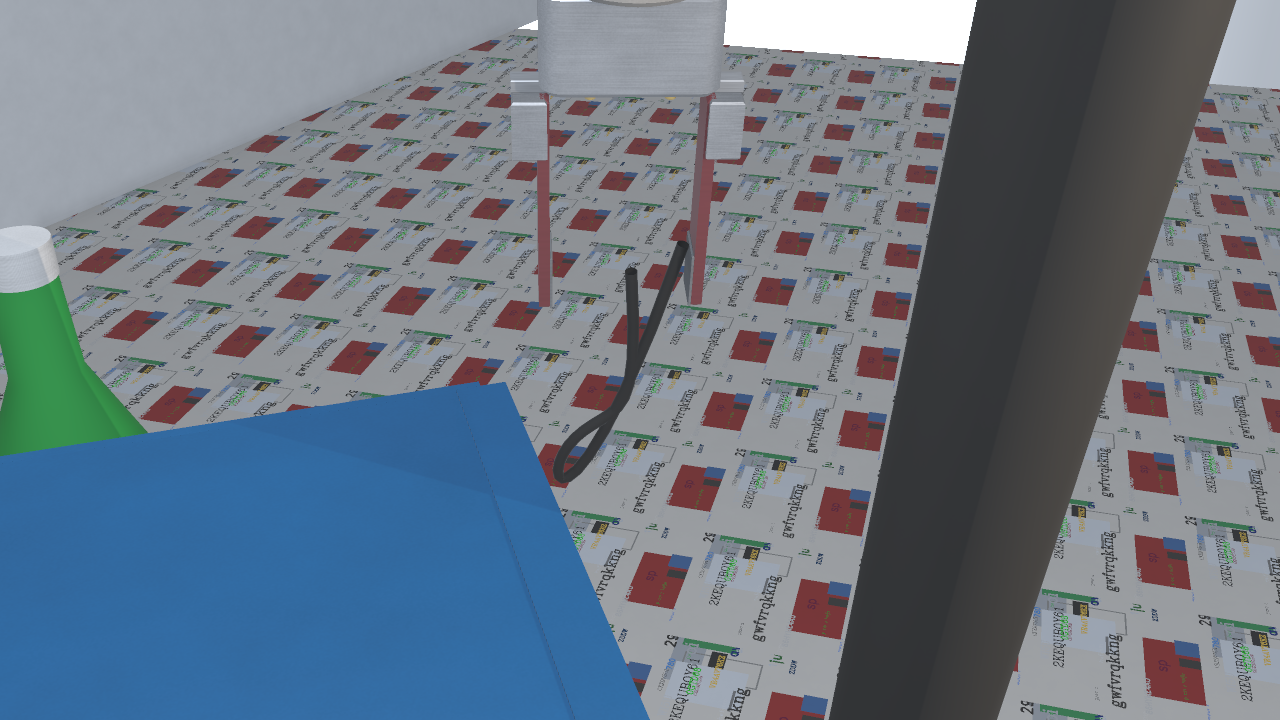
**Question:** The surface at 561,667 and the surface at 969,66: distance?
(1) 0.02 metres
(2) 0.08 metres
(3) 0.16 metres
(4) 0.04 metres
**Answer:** (3)

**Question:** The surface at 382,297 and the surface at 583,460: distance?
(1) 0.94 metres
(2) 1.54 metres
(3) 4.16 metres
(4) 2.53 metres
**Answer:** (4)

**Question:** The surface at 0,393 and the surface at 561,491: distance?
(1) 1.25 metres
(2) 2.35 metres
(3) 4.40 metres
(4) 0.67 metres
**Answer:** (1)

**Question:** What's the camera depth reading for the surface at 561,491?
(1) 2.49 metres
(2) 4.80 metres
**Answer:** (1)

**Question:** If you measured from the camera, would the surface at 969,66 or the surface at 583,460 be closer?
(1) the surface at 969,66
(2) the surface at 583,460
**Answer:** (1)

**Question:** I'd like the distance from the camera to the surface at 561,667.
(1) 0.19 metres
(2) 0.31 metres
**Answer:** (2)

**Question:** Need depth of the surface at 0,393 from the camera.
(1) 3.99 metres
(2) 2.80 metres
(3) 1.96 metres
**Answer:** (2)

